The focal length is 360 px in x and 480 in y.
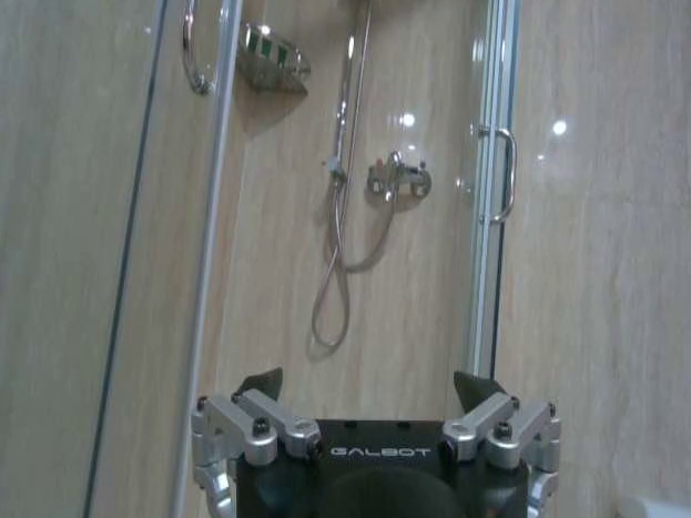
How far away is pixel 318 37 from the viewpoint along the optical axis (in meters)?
1.230

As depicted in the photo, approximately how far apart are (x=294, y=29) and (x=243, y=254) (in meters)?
0.613

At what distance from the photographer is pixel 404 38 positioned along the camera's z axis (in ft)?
3.845

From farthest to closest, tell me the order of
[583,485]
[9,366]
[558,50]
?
[558,50] > [583,485] > [9,366]

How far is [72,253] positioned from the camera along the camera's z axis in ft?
2.168

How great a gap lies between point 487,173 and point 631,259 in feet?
1.862

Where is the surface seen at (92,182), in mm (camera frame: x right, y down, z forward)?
(-491, -111, 703)

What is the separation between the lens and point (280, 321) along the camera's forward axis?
1.107 meters

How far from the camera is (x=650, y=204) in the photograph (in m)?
0.965

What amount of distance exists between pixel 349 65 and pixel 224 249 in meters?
0.602

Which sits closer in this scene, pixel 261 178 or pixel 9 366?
pixel 9 366

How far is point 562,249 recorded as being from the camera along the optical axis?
39.16 inches

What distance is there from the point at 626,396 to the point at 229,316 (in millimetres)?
1120

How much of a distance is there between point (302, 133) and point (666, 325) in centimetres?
109.8

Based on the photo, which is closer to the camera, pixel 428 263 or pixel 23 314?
pixel 23 314

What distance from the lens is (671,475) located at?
0.868 meters

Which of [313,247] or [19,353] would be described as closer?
[19,353]

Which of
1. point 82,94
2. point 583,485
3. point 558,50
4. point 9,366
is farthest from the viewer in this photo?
point 558,50

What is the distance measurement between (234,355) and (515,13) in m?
0.993

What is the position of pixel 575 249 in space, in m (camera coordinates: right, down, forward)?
(0.636, -0.021, 0.988)

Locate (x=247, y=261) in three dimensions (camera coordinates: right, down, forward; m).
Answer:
(-0.311, 0.006, 1.152)

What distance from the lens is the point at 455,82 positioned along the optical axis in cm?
111.9

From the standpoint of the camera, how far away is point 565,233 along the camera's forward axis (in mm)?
999
